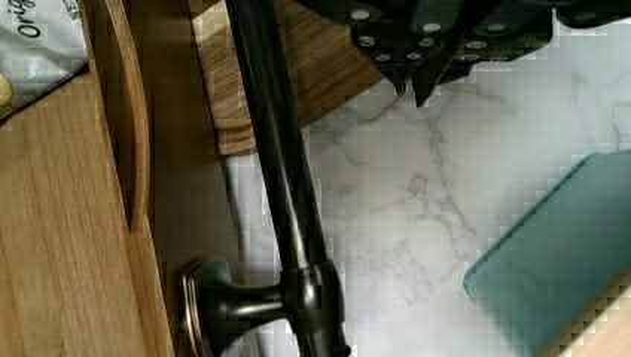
Prompt: closer to camera: the surface at (201, 304) or the surface at (462, 305)?
Response: The surface at (201, 304)

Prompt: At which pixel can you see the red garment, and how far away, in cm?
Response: Red garment not visible

Prompt: Find the handle bar. Give the pixel, then the depth in cm.
Response: (279, 171), 20.9 cm

